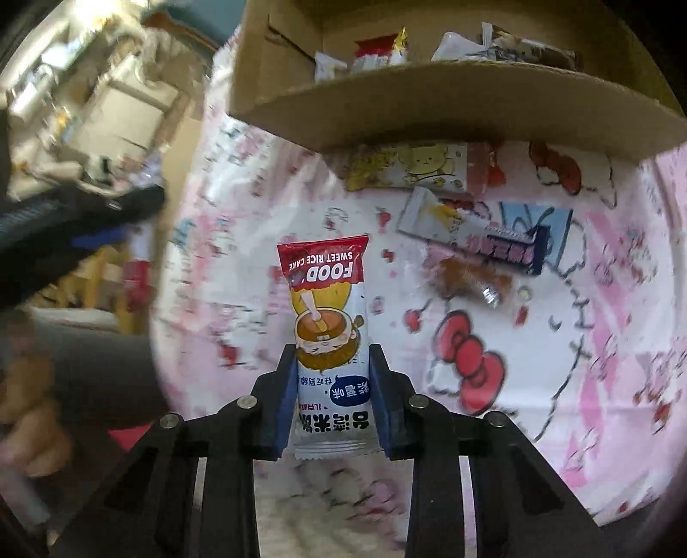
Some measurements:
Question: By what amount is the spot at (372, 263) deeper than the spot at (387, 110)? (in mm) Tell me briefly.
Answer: Around 40 mm, I think.

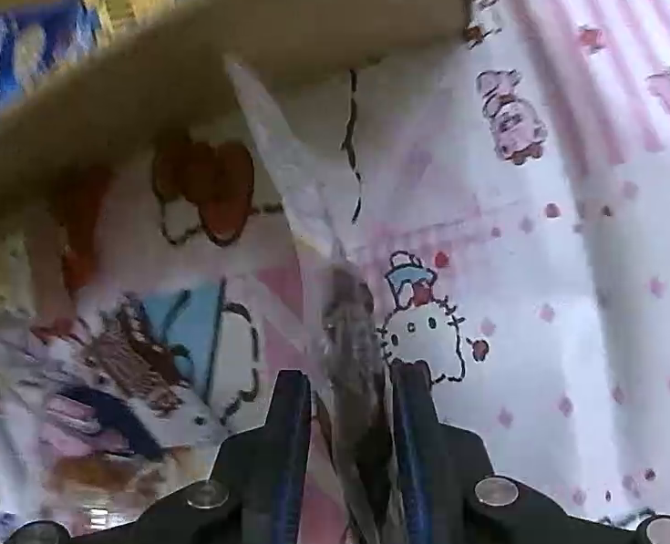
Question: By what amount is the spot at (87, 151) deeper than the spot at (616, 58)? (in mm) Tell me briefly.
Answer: Around 23 mm, I think.

